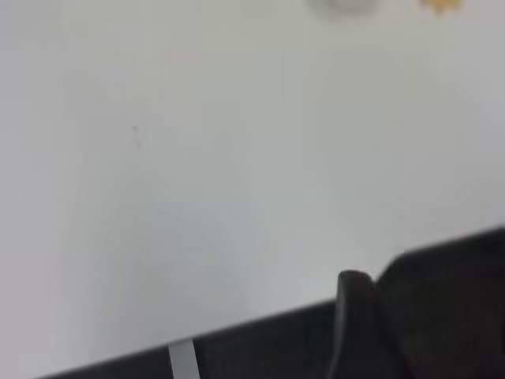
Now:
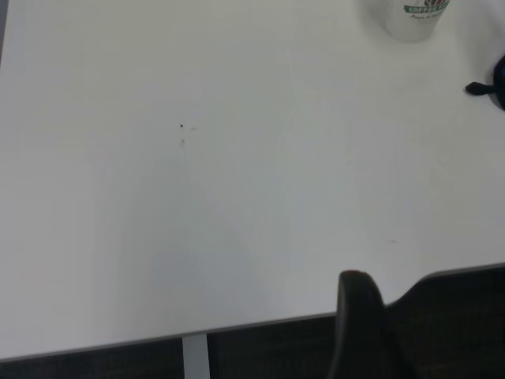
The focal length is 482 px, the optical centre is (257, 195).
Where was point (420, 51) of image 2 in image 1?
[370, 28]
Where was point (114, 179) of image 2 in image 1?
[71, 191]
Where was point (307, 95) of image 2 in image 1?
[261, 84]
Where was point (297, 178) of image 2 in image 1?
[260, 170]
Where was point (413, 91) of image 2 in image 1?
[367, 69]
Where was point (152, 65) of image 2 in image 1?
[98, 67]
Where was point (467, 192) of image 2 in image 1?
[428, 166]
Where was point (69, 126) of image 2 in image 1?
[16, 140]
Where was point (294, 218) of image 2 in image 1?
[261, 211]
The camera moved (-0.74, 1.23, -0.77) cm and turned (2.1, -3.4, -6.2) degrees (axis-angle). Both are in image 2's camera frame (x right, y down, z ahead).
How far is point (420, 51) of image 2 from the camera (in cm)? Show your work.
Match in image 1: (370, 28)
Lens distortion: small
With the camera's turn undone = (370, 28) rotated by (-2.1, 3.4, 6.2) degrees = (416, 60)
Disparity in y = 60 − 51 = 9 px, too small to triangulate
Depth by eye ≈ 59.4 cm
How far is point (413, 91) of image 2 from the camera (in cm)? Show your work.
Match in image 1: (367, 69)
Lens distortion: small
With the camera's turn undone = (367, 69) rotated by (-2.1, 3.4, 6.2) degrees = (409, 100)
Disparity in y = 100 − 91 = 9 px, too small to triangulate
Depth by eye ≈ 56.8 cm
